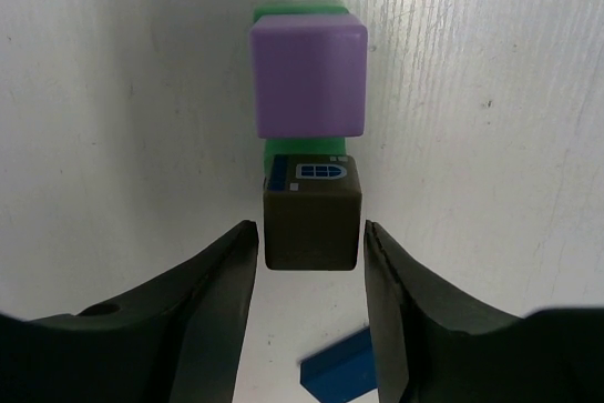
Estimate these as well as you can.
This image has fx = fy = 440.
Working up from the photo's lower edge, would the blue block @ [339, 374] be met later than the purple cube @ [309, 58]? no
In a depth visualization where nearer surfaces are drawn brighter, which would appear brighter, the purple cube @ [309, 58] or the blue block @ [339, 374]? the purple cube
